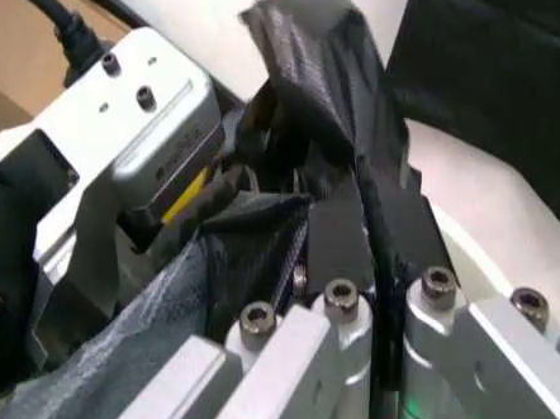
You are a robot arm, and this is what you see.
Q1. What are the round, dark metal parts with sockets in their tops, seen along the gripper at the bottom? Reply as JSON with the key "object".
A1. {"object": "screws"}

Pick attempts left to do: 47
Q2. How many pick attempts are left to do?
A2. There are 47 pick attempts left to do.

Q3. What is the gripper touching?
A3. Thin, wrinkled black material

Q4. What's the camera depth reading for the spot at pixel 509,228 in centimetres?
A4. 46

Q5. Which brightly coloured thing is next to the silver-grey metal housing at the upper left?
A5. A small yellow strip is next to the metal housing.

